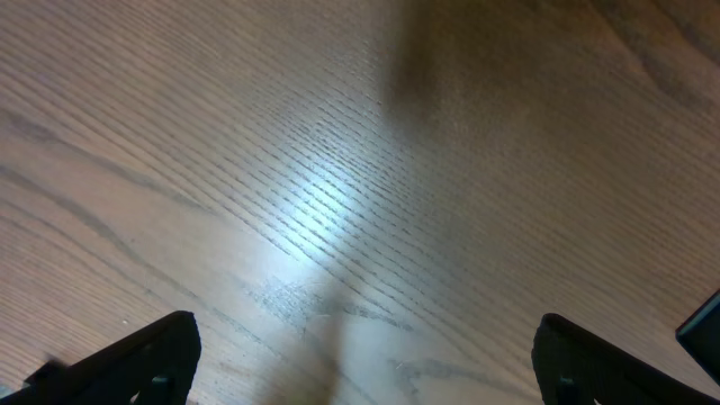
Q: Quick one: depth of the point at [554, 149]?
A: Around 184 mm
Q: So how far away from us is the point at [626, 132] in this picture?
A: Around 177 mm
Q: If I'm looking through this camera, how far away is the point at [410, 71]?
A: Around 181 mm
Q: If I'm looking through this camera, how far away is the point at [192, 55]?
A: Around 193 mm
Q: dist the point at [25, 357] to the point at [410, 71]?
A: Around 370 mm
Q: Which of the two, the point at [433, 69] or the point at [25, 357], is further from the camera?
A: The point at [25, 357]
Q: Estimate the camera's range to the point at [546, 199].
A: Around 193 mm
